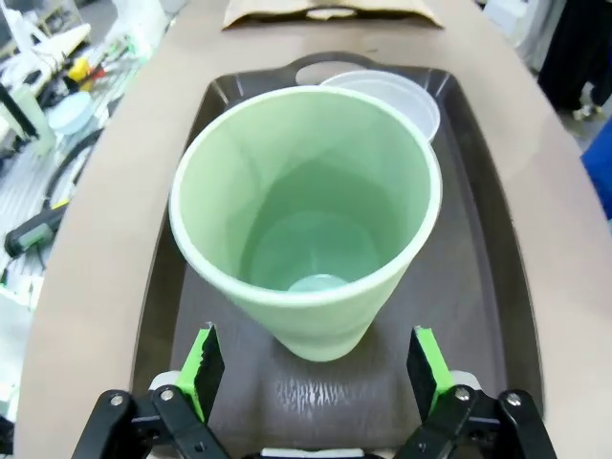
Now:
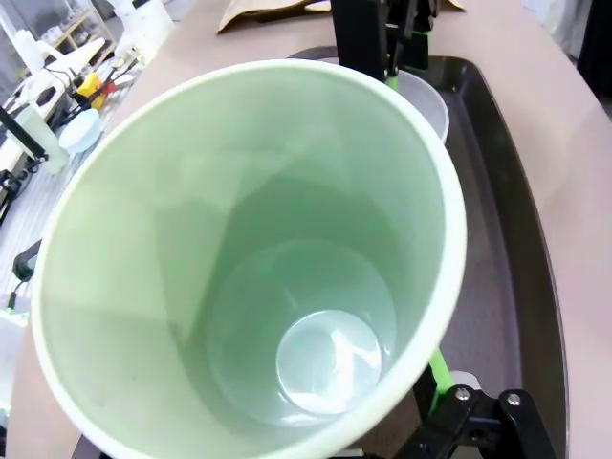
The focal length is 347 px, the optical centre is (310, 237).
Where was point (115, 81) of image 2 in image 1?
[105, 68]
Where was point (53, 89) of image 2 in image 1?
[39, 71]
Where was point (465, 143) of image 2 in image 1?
[446, 139]
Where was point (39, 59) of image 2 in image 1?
[28, 40]
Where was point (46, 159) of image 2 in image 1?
[37, 138]
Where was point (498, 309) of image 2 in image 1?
[477, 258]
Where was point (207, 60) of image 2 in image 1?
[215, 53]
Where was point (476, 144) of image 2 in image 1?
[455, 139]
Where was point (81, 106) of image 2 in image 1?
[70, 90]
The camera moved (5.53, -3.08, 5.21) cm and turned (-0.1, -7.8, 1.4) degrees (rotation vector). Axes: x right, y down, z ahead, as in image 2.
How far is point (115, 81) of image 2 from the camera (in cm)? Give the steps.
In image 1: (105, 68)
Lens distortion: too large to triangulate
Estimated depth ≈ 71.9 cm
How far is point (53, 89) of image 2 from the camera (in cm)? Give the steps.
In image 1: (39, 71)
Lens distortion: too large to triangulate
Estimated depth ≈ 74.1 cm
